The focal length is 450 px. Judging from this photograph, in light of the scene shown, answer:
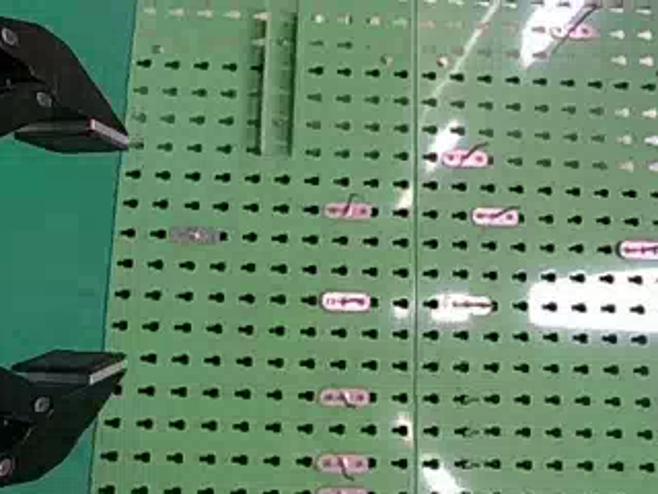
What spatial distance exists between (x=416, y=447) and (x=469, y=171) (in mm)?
507

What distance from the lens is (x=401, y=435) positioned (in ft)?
2.612

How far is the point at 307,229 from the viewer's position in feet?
2.656

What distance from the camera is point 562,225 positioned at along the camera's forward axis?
0.840 m

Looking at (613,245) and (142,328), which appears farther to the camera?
(613,245)

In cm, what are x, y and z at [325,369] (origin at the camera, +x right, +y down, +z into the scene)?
(-0.6, 21.4, 77.6)

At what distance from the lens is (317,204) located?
0.815 m

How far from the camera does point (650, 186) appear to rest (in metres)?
0.862

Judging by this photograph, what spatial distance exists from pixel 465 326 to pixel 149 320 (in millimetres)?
563

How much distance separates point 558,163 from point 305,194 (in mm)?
486

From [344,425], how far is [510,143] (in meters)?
0.606

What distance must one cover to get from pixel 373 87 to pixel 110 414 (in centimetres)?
76.2

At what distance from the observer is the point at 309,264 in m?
0.799

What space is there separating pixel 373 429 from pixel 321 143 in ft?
1.738

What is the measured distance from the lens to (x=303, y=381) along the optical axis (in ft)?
2.532

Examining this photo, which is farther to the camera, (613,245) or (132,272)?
(613,245)

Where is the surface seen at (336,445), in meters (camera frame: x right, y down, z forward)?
(0.012, 0.342, 0.760)

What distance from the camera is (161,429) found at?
2.458 ft

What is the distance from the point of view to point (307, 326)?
78.2 cm

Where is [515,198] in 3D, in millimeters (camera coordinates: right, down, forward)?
(348, -91, 842)

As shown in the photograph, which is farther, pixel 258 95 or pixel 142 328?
pixel 258 95
